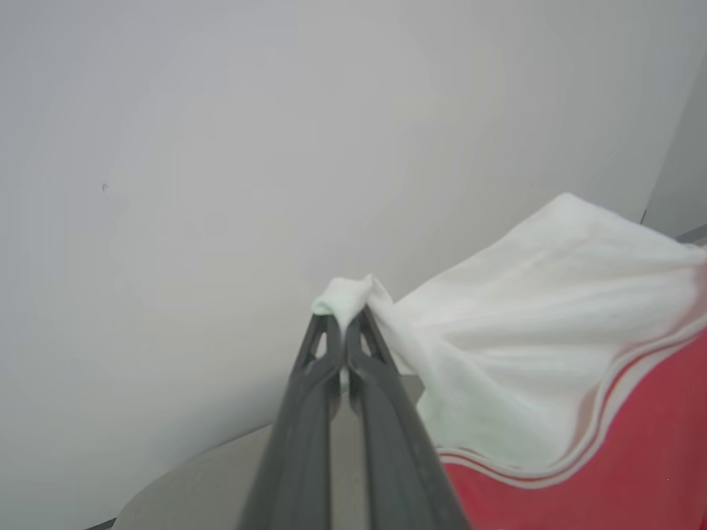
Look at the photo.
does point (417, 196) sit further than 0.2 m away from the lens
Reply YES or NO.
YES.

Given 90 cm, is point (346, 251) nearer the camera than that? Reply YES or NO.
YES.

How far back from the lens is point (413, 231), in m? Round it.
About 0.49 m.

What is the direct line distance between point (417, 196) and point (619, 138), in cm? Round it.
About 33 cm.

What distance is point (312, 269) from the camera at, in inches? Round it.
About 19 in.

